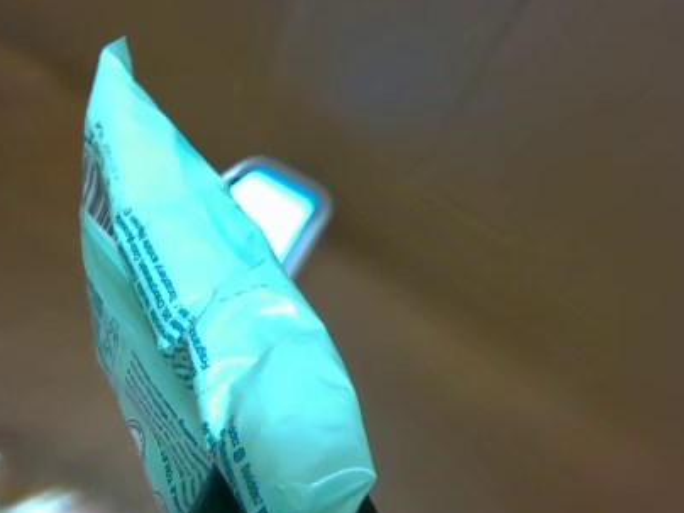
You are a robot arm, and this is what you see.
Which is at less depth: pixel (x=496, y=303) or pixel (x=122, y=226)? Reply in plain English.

Of pixel (x=122, y=226) and pixel (x=496, y=303), the one nearer the lens is pixel (x=122, y=226).

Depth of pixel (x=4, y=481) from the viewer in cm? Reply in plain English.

Relative to the camera, pixel (x=4, y=481) sits at a depth of 33.3 centimetres.

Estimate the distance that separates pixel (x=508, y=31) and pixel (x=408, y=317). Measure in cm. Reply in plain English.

distance from pixel (x=508, y=31) to pixel (x=408, y=317) is roughly 26.5 centimetres

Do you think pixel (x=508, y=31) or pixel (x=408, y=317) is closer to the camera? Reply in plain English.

Of the two, pixel (x=508, y=31) and pixel (x=408, y=317), the one nearest the camera is pixel (x=508, y=31).

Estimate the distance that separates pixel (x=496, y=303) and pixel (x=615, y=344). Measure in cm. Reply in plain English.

Pixel (x=496, y=303) and pixel (x=615, y=344) are 9.8 centimetres apart.

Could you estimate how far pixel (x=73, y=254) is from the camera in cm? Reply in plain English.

The picture puts pixel (x=73, y=254) at a depth of 44.3 centimetres.

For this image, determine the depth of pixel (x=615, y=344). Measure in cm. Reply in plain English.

Relative to the camera, pixel (x=615, y=344) sits at a depth of 48.0 centimetres.

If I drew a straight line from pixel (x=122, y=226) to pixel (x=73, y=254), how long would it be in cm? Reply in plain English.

Between pixel (x=122, y=226) and pixel (x=73, y=254), the distance is 40.3 centimetres.

